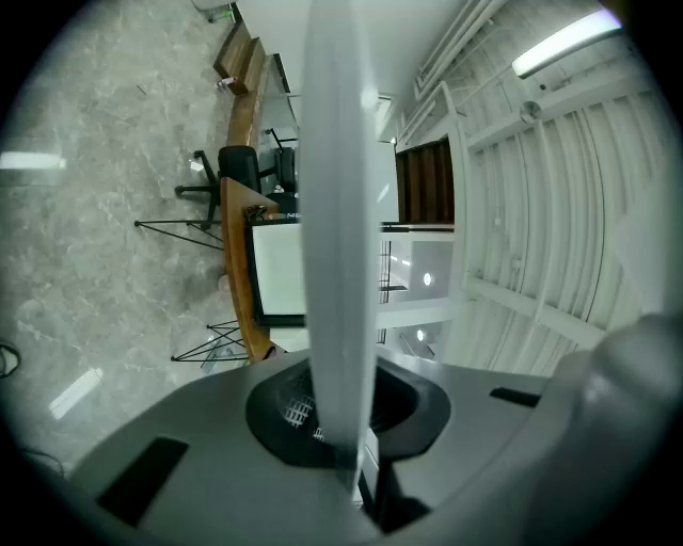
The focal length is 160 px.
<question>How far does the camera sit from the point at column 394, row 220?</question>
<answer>Maybe 81.6 inches.</answer>
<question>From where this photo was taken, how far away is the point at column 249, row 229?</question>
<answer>Its depth is about 22.4 inches.</answer>
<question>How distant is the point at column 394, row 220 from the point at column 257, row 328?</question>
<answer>Estimated: 79.6 inches.</answer>
